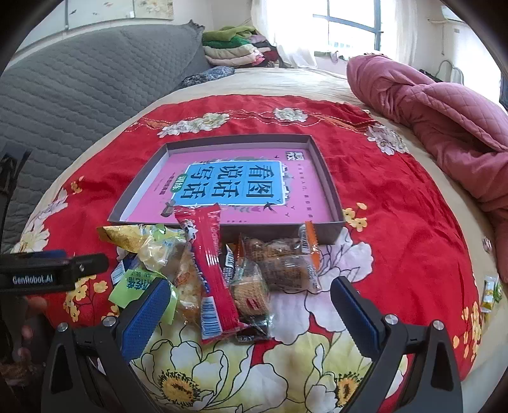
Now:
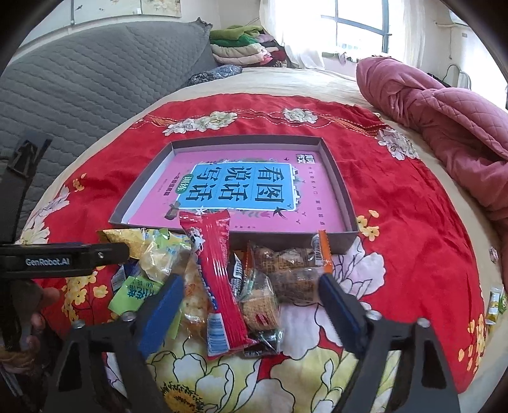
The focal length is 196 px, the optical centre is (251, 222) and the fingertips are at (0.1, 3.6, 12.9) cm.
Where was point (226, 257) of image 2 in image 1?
[217, 245]
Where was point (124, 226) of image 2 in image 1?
[122, 223]
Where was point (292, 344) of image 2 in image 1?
[283, 330]
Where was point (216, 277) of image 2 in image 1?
[209, 265]
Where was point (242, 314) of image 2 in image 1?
[233, 298]
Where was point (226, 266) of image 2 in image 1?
[218, 254]
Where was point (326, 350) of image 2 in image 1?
[316, 335]
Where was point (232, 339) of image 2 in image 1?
[224, 322]
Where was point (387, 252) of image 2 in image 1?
[376, 242]
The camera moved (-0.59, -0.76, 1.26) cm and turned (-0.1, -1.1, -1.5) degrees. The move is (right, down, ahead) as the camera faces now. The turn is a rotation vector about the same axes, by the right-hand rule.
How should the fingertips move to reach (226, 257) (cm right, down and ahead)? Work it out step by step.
In image 1: (217, 245)
Lens distortion: small
Corrected for the turn = (217, 245) rotated by (0.1, 1.1, 1.5) degrees = (220, 244)
Parallax in y = 244 − 257 = -13 px
Pixels from centre = 244 − 222 = 22 px
Depth = (focal length × move down − pixels from centre × move ahead) / parallax = (196 × (-0.76) − 22 × 1.26) / (-13) = (-148.96 − 27.72) / (-13) = -176.68 / (-13) = 13.6 cm
Right of the camera = (x − centre x) × depth / focal length = (226 − 251) × 13.6 / 196 = -1.7 cm
Down from the camera = (y − centre y) × depth / focal length = (257 − 222) × 13.6 / 196 = 2.4 cm
Offset = (right, down, depth) − fingertips = (-1.7, 2.4, 13.6) − (0.1, 3.6, 12.9) = (-1.8, -1.2, 0.7) cm
Between the fingers? maybe
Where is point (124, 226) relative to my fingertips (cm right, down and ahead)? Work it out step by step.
In image 1: (122, 223)
Lens distortion: too large to triangulate
Depth by eye ≈ 20.4 cm
Right of the camera ≈ -15.7 cm
Down from the camera ≈ 0.4 cm
Offset = (right, down, depth) − fingertips = (-15.7, 0.4, 20.4) − (0.1, 3.6, 12.9) = (-15.8, -3.2, 7.5) cm
Between the fingers? no
